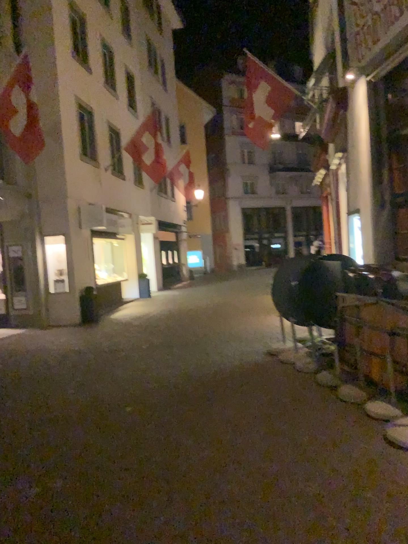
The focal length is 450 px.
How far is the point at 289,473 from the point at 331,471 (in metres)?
0.26

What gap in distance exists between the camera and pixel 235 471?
2959 millimetres

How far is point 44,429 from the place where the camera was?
4.16 m

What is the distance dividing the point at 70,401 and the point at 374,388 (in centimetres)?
308

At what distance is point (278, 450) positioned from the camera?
3170 mm

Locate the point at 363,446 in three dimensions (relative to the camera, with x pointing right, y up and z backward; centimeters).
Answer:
(109, -122, -307)

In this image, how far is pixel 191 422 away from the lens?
3.85m

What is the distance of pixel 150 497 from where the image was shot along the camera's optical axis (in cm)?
281

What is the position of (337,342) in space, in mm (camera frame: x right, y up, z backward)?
(1414, -798, -4754)

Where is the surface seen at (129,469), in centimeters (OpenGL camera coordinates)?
(-52, -143, -318)

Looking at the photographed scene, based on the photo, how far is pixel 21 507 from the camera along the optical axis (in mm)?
2900

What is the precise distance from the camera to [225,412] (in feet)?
13.1

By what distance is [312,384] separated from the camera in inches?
172

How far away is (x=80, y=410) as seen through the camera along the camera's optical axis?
4.56 metres
